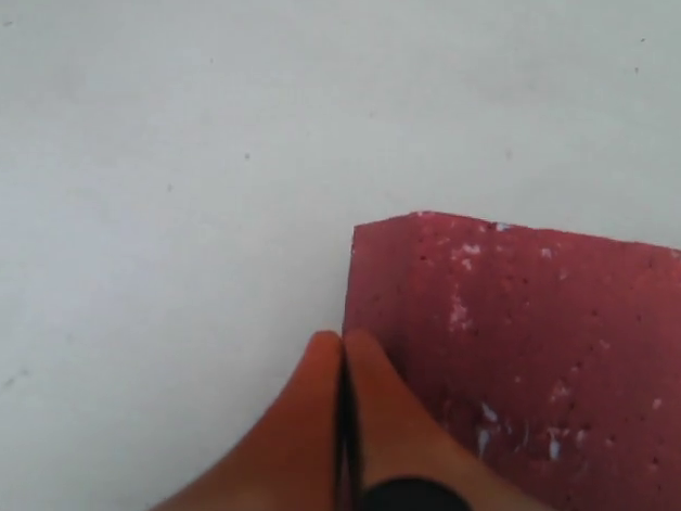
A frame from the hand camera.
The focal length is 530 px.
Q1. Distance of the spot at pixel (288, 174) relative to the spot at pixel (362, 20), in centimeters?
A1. 6 cm

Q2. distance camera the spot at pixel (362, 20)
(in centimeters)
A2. 18 cm

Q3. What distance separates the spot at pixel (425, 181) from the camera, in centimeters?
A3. 18 cm

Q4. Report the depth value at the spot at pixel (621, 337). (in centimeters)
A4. 12 cm

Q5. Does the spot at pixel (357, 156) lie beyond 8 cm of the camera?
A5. yes

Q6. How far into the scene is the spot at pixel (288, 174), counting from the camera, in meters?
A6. 0.17 m

